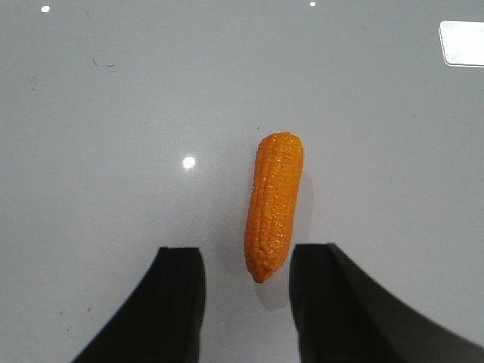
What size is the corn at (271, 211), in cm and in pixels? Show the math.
Real span ≈ 13.4 cm
Endpoints: (261, 282), (284, 132)
Span in pixels = sqrt((284 - 261)^2 + (282 - 132)^2) = 152 px
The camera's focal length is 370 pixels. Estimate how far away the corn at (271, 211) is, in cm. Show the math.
Distance = focal length * real span / span in pixels = 370 * 13.4 / 152 = 32.6 cm
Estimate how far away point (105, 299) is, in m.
0.319
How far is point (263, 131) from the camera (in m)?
0.395
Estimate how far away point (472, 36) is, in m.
0.443
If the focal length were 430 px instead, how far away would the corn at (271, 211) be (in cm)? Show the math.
Distance = focal length * real span / span in pixels = 430 * 13.4 / 152 = 37.9 cm
